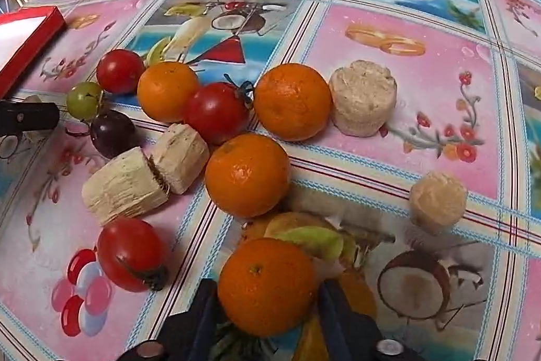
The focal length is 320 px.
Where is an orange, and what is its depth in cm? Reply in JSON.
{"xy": [268, 278], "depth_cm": 10.2}
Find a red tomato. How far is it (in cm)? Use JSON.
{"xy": [128, 247], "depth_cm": 11.5}
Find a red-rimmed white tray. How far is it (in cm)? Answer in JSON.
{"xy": [12, 41], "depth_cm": 26.0}
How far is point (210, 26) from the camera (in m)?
0.21
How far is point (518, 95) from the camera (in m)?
0.16
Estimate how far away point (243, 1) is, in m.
0.21
